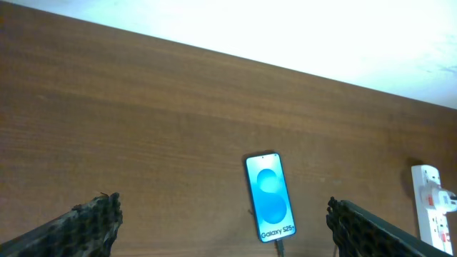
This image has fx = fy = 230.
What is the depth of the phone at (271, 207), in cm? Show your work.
Actual span ≈ 15.8 cm
Edge pixels: (261, 154), (278, 237)
Span in pixels = √((278 - 261)² + (237 - 154)²) = 85 px
Distance from the camera = focal length × actual span / span in pixels = 230 × 15.8 / 85 = 42.8 cm
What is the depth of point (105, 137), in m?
0.397
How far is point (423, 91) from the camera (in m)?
0.607
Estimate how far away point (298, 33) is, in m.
0.431
